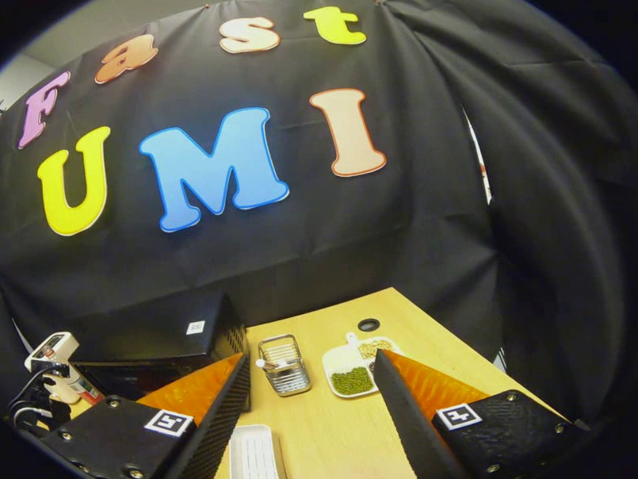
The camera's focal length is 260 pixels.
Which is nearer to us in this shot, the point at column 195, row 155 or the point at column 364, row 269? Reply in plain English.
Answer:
Of the point at column 364, row 269 and the point at column 195, row 155, the one nearer the lens is the point at column 195, row 155.
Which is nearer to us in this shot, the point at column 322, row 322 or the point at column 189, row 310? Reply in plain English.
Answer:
Of the point at column 189, row 310 and the point at column 322, row 322, the one nearer the lens is the point at column 189, row 310.
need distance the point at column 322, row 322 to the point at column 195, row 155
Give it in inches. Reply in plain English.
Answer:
The actual distance between the point at column 322, row 322 and the point at column 195, row 155 is close to 23.3 inches.
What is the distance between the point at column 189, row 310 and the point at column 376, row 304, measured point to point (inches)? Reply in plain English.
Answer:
In the real scene, the point at column 189, row 310 and the point at column 376, row 304 are separated by 18.5 inches, point to point.
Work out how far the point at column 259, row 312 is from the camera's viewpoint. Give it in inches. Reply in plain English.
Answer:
From the viewpoint of this photo, the point at column 259, row 312 is 26.2 inches away.
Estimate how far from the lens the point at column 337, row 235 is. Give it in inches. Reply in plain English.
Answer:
The point at column 337, row 235 has a depth from the camera of 26.7 inches.
